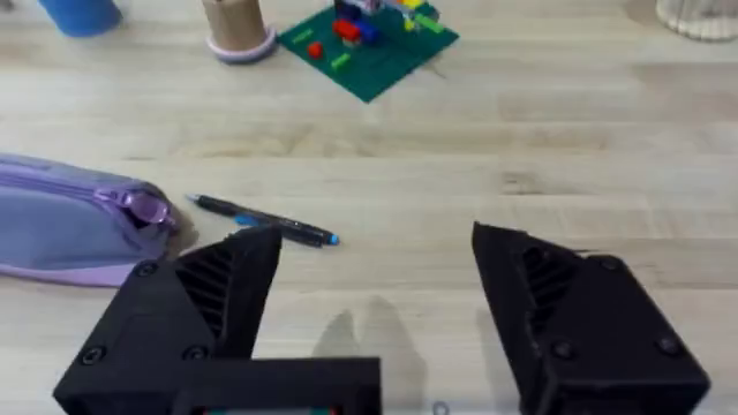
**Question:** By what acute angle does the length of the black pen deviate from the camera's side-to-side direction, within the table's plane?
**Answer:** about 20 degrees

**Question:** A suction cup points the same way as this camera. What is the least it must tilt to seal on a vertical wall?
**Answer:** about 58 degrees

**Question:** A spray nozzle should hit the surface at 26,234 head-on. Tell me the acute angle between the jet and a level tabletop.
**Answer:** about 25 degrees

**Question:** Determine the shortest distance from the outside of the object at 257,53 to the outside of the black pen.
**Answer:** about 18.6 cm

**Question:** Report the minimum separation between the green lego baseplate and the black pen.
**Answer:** about 16.7 cm

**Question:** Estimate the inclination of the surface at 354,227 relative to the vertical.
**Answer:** about 90 degrees

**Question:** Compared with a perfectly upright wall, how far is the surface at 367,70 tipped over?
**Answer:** about 87 degrees

